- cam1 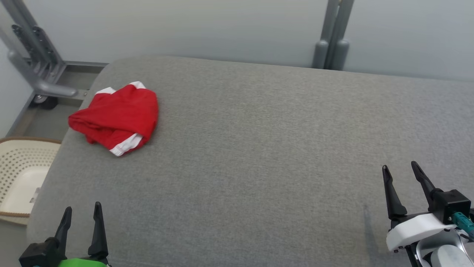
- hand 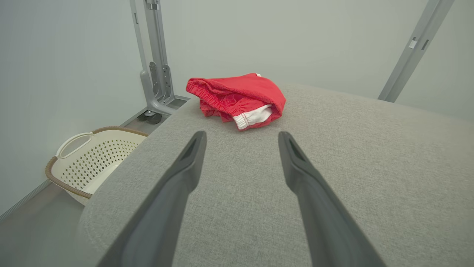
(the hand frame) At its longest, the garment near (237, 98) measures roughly 148 mm.
